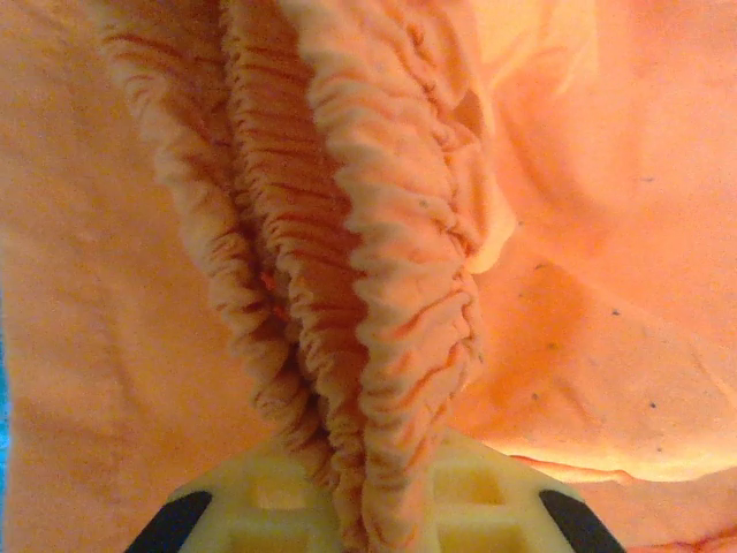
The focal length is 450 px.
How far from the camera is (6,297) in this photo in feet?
0.37

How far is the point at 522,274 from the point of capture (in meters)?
0.12

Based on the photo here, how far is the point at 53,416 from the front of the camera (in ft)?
0.38

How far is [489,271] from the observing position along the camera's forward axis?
0.387 feet

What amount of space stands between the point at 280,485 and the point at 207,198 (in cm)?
4.8

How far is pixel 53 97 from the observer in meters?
0.12

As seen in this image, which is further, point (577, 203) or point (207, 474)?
point (577, 203)

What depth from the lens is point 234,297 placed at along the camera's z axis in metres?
0.07

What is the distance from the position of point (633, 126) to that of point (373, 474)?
11.5 cm

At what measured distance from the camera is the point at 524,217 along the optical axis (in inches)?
4.72

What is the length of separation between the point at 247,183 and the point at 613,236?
0.10 meters

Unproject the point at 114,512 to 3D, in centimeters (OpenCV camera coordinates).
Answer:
(-6.9, 6.4, 11.9)

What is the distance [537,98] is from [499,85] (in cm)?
1.2

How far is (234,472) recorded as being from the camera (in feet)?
0.23

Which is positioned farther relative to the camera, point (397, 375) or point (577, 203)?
point (577, 203)

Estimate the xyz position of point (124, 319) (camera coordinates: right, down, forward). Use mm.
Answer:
(-67, 13, 121)
